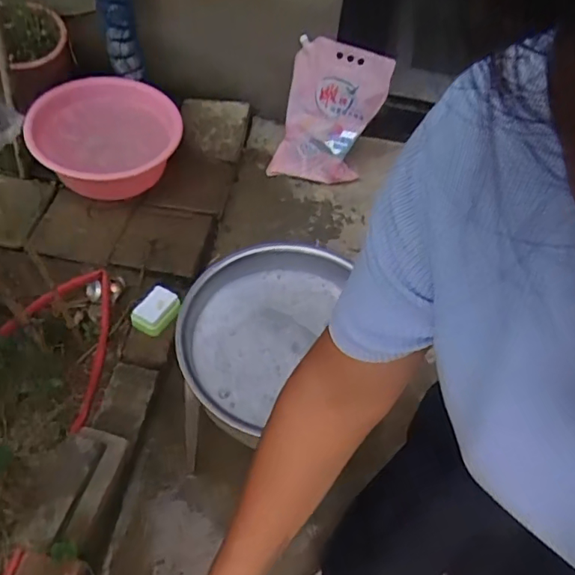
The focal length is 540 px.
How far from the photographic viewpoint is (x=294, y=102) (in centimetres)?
169.4

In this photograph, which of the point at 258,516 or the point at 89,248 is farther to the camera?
the point at 89,248

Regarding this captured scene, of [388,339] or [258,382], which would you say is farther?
[258,382]

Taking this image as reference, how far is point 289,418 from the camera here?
0.455m

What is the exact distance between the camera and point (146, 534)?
3.810 feet

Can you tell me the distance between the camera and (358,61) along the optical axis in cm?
166.0

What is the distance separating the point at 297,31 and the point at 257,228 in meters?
0.668

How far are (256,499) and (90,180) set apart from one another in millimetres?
1272

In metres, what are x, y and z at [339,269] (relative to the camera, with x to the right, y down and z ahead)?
(0.098, -0.035, 1.014)

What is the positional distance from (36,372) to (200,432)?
38.5cm

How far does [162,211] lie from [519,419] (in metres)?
1.523

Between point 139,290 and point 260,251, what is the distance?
2.144ft

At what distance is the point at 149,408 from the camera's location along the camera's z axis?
1252mm

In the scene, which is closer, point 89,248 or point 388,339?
point 388,339

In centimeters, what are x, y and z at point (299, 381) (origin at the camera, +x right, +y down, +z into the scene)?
(1.0, 7.9, 45.2)

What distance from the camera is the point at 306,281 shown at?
3.273ft

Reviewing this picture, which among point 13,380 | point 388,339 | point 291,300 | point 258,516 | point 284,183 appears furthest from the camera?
point 284,183

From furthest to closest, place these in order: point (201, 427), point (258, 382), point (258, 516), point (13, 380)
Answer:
point (201, 427) → point (13, 380) → point (258, 382) → point (258, 516)

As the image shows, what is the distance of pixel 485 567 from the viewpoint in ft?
2.864

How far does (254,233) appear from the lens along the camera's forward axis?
170.6 centimetres

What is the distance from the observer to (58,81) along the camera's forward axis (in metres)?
1.727

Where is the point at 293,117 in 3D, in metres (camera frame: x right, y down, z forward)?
(0.021, -0.550, 1.733)

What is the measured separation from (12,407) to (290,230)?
3.063 feet
